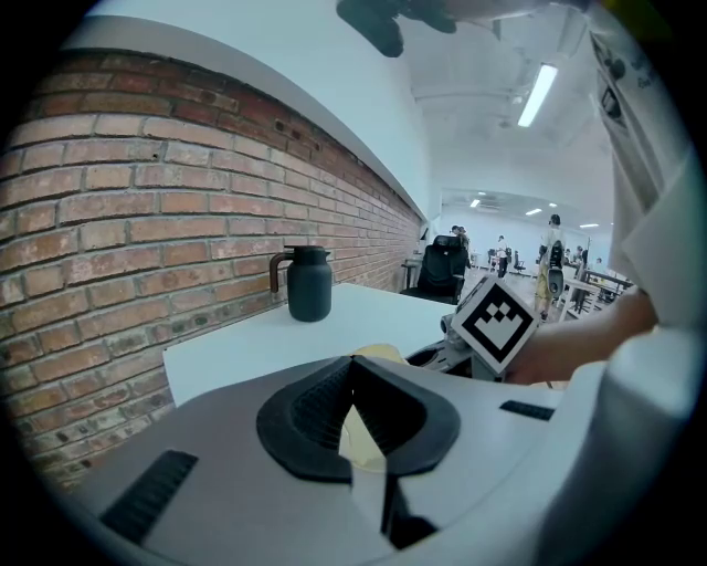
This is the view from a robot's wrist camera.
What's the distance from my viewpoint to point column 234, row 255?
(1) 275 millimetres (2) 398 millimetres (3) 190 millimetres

2

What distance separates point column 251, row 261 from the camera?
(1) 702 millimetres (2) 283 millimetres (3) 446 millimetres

3

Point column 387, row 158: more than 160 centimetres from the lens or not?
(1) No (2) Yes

1

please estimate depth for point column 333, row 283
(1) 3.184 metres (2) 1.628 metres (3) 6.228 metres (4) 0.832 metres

4

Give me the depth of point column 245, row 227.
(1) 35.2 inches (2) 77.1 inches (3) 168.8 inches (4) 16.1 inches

4

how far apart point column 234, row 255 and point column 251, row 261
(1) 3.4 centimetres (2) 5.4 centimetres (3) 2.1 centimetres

2

